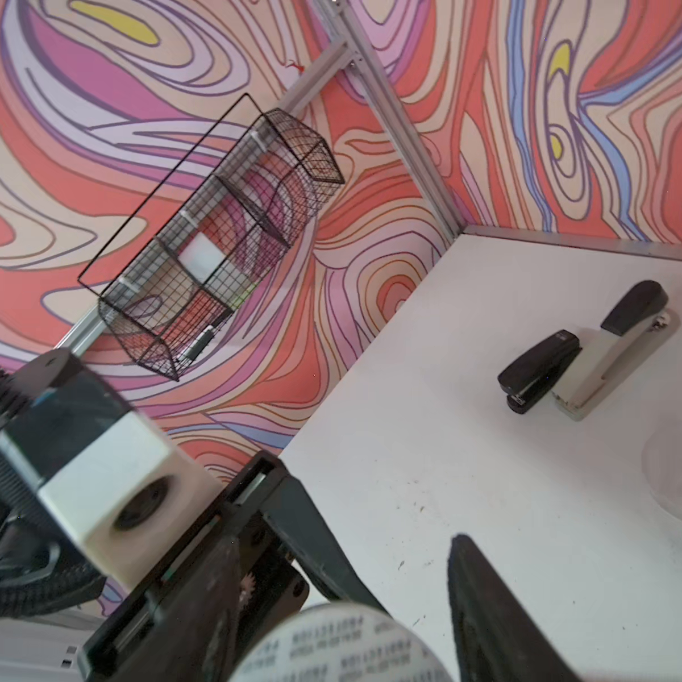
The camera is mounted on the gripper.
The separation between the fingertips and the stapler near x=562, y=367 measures 430 mm.
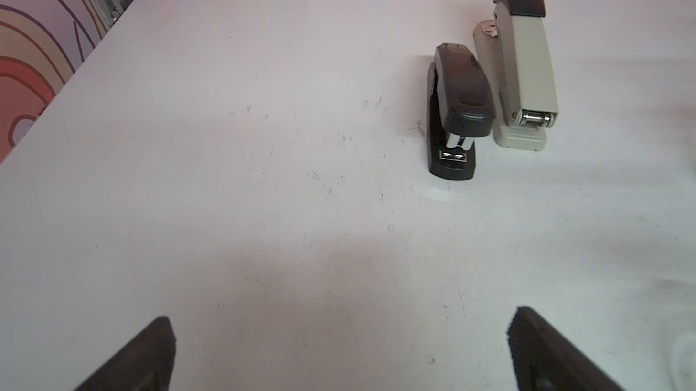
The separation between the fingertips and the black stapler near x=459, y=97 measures 149 mm.
